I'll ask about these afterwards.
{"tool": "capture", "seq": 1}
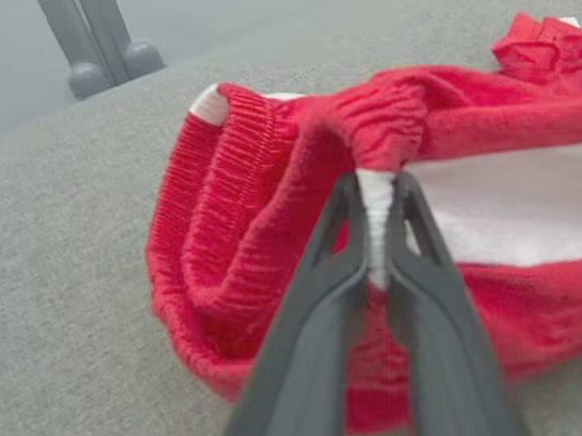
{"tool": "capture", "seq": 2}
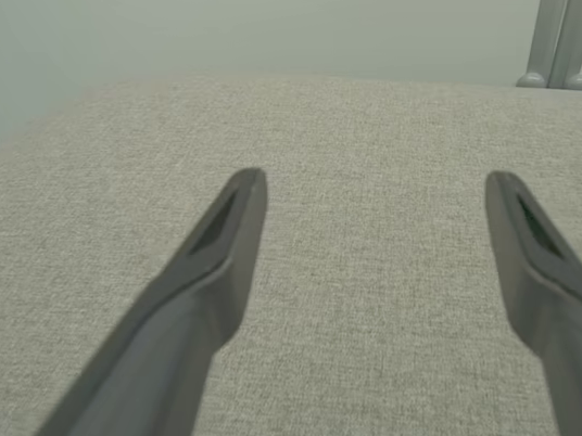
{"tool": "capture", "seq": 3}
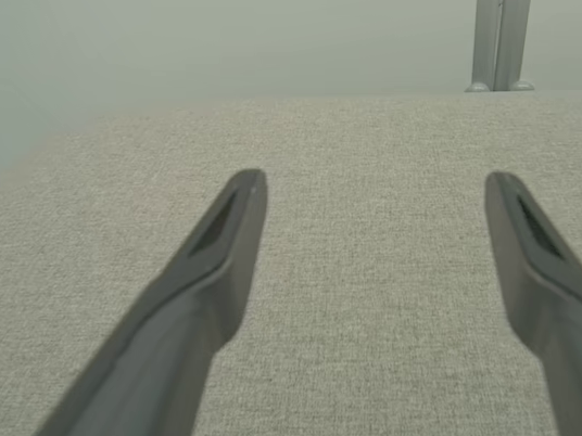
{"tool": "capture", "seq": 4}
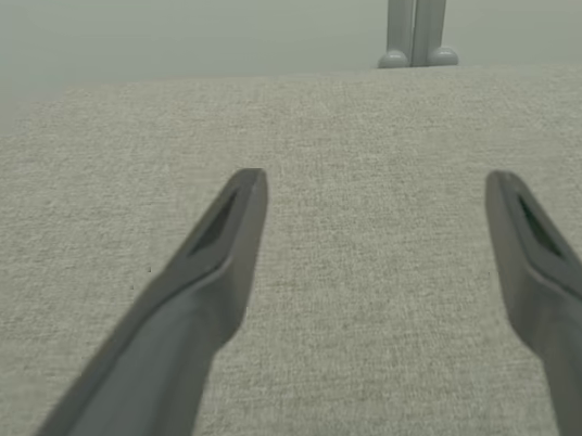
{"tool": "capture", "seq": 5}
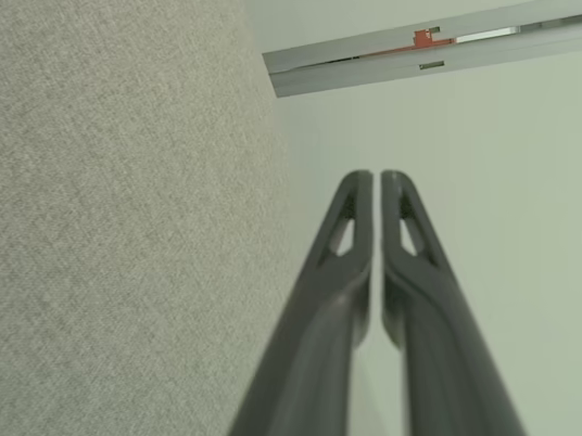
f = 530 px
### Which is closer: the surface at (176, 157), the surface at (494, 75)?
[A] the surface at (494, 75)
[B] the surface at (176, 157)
[B] the surface at (176, 157)

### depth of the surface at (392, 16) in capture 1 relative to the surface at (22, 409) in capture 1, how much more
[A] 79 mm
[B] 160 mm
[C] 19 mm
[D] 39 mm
[B] 160 mm

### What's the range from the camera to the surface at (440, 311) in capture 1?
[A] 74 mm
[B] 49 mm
[A] 74 mm

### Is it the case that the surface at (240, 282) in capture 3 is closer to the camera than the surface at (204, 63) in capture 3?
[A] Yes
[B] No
[A] Yes

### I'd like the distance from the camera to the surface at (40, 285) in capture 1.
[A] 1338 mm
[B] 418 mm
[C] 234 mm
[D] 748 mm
[C] 234 mm

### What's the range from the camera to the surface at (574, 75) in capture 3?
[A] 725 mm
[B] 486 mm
[A] 725 mm

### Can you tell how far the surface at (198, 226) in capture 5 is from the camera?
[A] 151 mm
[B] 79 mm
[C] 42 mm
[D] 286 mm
[D] 286 mm

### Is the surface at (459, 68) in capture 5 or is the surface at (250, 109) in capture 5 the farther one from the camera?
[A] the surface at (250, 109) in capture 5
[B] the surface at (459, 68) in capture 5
[B] the surface at (459, 68) in capture 5

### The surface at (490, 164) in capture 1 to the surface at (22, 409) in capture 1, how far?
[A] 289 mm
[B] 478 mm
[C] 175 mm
[C] 175 mm

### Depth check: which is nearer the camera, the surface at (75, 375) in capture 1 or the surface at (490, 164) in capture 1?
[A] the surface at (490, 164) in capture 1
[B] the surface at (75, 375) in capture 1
[A] the surface at (490, 164) in capture 1

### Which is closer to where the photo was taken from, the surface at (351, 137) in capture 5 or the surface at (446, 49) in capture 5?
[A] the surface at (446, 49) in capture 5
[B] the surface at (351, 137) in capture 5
[A] the surface at (446, 49) in capture 5

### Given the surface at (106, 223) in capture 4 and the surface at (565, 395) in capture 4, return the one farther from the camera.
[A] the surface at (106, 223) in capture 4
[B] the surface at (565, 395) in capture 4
[A] the surface at (106, 223) in capture 4

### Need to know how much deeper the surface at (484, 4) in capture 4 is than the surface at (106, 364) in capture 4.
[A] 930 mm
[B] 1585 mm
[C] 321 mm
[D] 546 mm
[D] 546 mm

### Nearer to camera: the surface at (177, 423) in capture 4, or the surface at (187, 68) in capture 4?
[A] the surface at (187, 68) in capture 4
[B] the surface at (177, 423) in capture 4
[B] the surface at (177, 423) in capture 4

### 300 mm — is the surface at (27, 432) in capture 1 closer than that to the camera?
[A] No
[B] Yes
[B] Yes

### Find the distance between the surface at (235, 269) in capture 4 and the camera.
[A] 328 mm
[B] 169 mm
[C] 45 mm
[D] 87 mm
[D] 87 mm

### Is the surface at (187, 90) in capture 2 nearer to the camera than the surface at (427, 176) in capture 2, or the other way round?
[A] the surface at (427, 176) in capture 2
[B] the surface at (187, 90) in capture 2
[A] the surface at (427, 176) in capture 2

